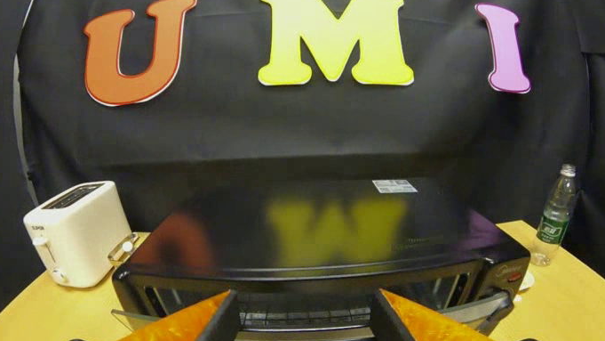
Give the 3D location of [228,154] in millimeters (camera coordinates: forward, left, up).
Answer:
(546, 145, 37)

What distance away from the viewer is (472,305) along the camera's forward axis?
0.475ft

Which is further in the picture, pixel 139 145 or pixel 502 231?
pixel 139 145

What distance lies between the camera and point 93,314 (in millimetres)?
286

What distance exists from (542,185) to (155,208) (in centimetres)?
101.4

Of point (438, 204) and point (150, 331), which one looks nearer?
point (150, 331)

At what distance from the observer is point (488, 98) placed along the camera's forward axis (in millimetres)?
541

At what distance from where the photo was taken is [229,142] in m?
0.543

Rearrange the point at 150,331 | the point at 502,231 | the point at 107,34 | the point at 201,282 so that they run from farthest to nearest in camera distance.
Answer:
the point at 107,34 > the point at 502,231 > the point at 201,282 > the point at 150,331

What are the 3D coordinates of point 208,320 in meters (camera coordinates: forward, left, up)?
(0.108, 0.044, -0.077)

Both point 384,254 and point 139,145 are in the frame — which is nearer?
point 384,254

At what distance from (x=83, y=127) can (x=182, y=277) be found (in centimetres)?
58.3

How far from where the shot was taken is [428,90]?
1.765 feet

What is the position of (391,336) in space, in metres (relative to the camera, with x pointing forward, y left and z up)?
(0.102, -0.040, -0.084)

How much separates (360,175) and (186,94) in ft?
1.307

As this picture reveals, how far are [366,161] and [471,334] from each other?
1.611ft

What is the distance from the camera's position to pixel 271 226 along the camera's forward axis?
0.229 meters

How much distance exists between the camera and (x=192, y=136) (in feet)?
1.755

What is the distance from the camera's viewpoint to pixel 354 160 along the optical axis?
0.560m

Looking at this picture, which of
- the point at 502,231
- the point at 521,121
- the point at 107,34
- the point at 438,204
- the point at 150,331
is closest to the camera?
the point at 150,331

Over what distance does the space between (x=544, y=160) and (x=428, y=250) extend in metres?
0.724

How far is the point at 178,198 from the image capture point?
1.812 ft

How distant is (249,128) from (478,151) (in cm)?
51.4
